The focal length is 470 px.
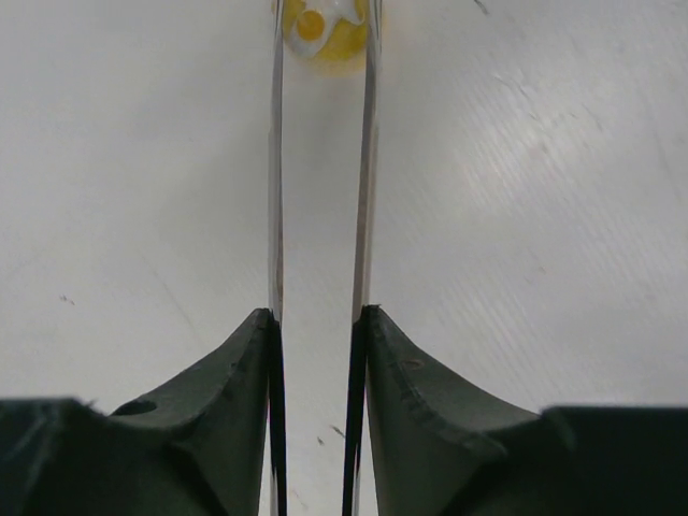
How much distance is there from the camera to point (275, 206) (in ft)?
0.902

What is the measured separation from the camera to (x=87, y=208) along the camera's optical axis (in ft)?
0.975

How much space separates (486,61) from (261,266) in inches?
6.63

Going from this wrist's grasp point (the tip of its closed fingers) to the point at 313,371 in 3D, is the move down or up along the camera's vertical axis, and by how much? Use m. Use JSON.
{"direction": "down", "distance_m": 0.055}

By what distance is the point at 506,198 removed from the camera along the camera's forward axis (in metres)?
0.252

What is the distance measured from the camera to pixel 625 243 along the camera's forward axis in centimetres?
24.8

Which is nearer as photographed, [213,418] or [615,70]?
[213,418]

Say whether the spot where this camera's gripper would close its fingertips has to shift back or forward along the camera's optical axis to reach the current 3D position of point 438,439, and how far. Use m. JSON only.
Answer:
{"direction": "back", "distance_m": 0.088}

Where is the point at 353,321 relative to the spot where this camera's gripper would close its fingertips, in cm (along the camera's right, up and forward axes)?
(1.3, -2.0, 13.5)

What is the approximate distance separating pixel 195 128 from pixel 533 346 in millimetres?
235

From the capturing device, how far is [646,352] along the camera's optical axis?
26.3 centimetres

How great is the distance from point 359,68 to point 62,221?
0.220 metres

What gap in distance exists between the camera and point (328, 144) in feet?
0.850

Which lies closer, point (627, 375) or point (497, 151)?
point (497, 151)

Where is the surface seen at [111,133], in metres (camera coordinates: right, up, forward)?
(-0.144, 0.077, 0.279)

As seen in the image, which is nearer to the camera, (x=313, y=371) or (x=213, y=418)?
(x=213, y=418)

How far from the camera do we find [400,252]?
270 millimetres

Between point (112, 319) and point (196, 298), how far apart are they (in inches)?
2.78

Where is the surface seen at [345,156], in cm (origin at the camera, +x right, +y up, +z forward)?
(0.1, 5.6, 25.9)

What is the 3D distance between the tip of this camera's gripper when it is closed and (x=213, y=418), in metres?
0.082

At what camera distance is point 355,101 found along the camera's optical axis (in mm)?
250

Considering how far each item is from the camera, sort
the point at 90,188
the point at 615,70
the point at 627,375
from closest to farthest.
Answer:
the point at 615,70 < the point at 627,375 < the point at 90,188

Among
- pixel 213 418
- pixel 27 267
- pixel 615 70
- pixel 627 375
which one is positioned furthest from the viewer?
pixel 27 267

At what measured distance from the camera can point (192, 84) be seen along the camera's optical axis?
0.262 m

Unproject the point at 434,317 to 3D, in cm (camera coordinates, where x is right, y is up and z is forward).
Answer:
(5.4, -3.6, 27.8)

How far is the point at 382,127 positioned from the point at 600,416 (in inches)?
9.14

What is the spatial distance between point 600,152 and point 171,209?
243 millimetres
